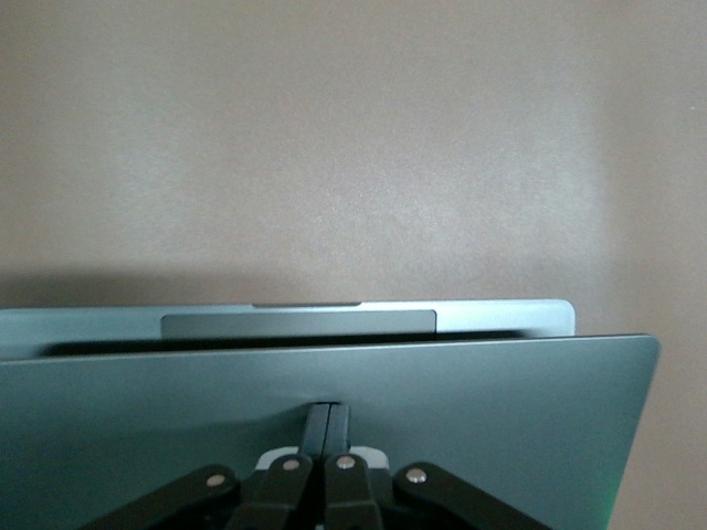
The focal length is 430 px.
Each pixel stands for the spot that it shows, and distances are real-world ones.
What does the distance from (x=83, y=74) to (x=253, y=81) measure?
75mm

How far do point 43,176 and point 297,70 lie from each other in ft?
0.417

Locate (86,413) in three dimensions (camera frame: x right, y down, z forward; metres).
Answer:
(-0.093, 0.049, 0.146)

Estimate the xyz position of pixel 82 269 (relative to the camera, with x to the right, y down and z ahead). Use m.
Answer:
(-0.126, 0.000, 0.195)

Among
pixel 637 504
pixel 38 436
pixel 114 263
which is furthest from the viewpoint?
pixel 637 504

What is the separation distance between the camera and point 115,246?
19.7 centimetres

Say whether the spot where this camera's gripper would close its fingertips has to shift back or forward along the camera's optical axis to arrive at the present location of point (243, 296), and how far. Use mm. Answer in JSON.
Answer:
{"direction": "forward", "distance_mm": 46}

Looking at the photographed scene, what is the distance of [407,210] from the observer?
22.6 cm

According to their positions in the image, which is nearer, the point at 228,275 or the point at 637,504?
the point at 228,275

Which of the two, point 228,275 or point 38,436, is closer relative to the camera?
point 38,436

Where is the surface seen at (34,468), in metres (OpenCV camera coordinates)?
(-0.112, 0.069, 0.148)

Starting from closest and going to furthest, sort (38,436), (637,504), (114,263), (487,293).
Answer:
(38,436)
(114,263)
(487,293)
(637,504)

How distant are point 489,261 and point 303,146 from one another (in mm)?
118

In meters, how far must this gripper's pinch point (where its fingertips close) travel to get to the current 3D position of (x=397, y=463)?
0.029

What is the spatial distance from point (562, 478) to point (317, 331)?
12.5 centimetres

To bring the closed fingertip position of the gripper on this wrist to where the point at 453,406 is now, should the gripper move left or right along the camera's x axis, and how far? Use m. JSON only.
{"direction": "right", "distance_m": 0.047}

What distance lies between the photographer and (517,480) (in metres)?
0.174

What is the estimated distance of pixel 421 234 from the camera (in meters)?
0.228

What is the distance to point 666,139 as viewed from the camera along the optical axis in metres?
0.259

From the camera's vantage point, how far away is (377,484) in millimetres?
113

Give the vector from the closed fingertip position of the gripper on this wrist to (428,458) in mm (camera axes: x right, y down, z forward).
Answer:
(38, 12, 3)

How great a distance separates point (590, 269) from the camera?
250mm

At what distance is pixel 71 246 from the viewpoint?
0.634 feet

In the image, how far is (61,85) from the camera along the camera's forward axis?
19.1cm

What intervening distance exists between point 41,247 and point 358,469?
0.174 m

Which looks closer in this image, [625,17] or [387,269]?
[387,269]
